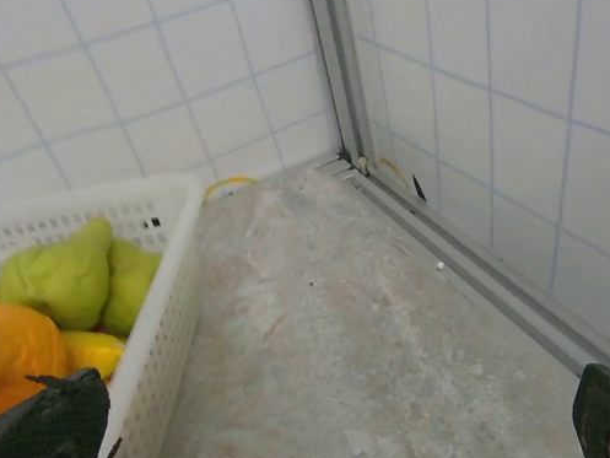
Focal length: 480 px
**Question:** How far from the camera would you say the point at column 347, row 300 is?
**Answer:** 37.2 centimeters

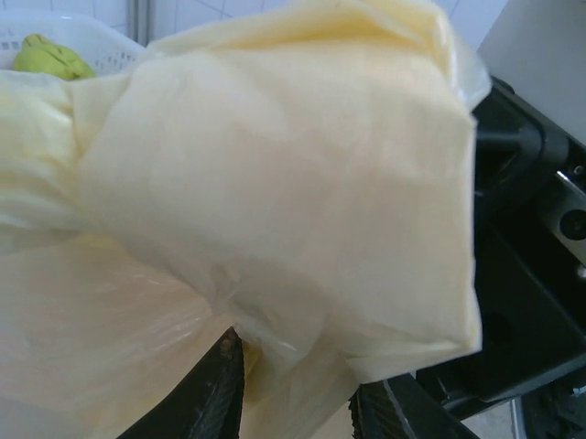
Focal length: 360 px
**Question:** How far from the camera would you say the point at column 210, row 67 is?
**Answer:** 6.0 centimeters

